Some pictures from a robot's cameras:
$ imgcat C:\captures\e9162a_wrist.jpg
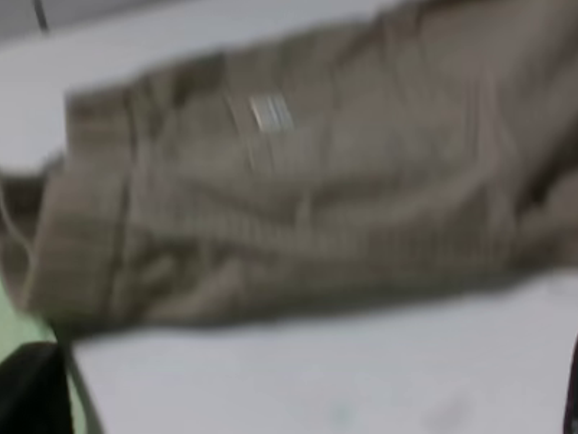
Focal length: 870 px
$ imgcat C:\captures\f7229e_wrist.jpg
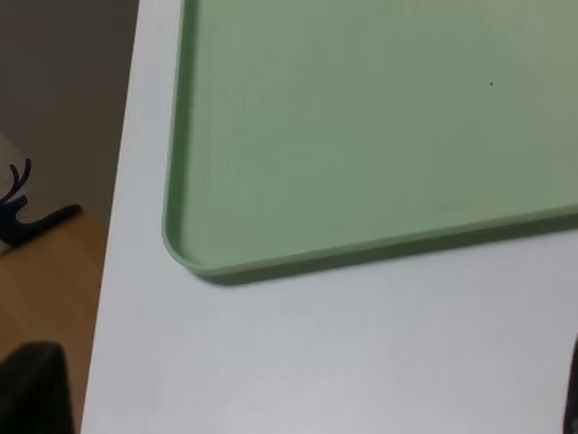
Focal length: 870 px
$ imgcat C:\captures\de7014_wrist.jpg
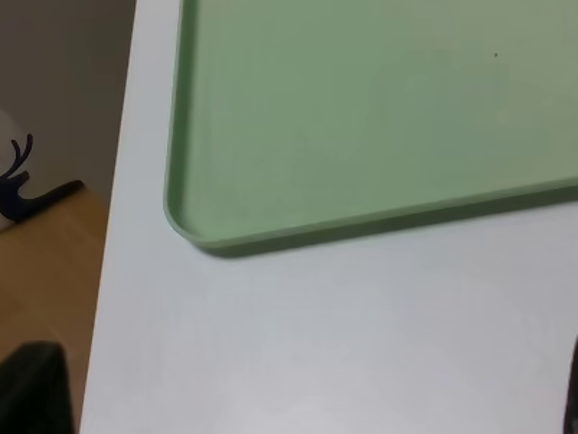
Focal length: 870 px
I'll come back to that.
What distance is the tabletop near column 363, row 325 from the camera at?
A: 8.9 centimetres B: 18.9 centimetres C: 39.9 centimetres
C
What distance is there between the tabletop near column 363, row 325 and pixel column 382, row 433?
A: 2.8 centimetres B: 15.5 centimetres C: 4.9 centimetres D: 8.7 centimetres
C
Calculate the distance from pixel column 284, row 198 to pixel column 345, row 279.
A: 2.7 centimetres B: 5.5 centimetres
B
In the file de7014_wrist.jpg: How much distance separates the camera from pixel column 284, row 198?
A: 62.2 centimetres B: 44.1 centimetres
B
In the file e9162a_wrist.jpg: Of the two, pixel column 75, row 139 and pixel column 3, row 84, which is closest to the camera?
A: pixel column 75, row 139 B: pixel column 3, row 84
A
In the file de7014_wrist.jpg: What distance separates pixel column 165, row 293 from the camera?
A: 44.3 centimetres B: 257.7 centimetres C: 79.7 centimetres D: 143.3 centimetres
A
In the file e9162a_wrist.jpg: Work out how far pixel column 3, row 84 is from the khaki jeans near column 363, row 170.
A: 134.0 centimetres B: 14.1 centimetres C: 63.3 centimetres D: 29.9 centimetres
D
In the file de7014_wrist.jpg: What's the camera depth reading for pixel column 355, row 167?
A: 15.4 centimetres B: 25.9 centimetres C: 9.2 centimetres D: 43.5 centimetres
D
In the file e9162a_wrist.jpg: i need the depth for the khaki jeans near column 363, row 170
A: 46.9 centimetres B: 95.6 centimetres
A
